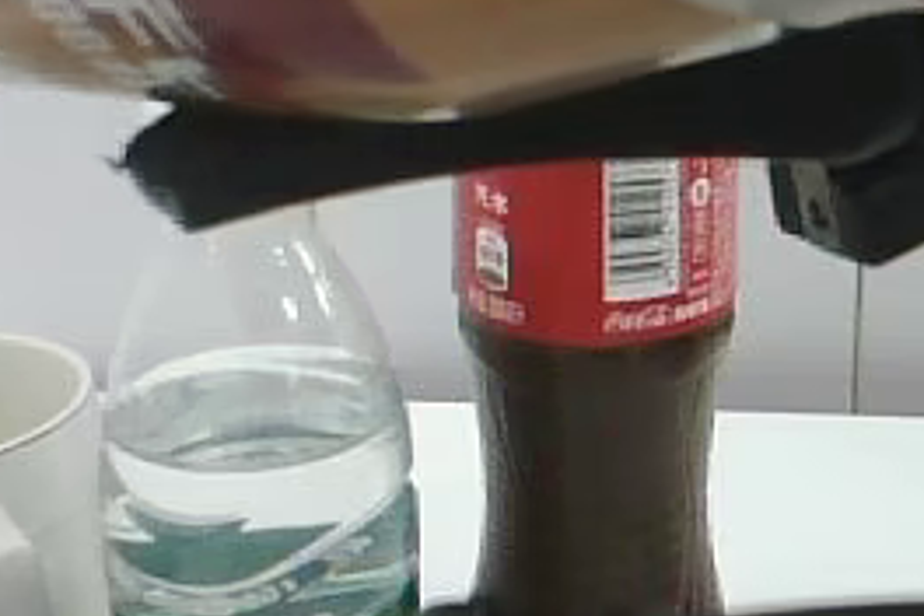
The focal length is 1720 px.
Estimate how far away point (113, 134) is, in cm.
61.3
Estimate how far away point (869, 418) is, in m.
0.592
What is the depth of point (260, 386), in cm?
30.5
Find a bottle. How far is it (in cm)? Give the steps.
Position in the image: (253, 414)
Opposite edges: (111, 583), (415, 560)
Apparent size = sqrt((415 - 111)^2 + (583 - 560)^2) = 305 px
Physical size ≈ 5.5 cm
Distance from the camera = focal length * physical size / apparent size = 1720 * 5.5 / 305 = 31.0 cm
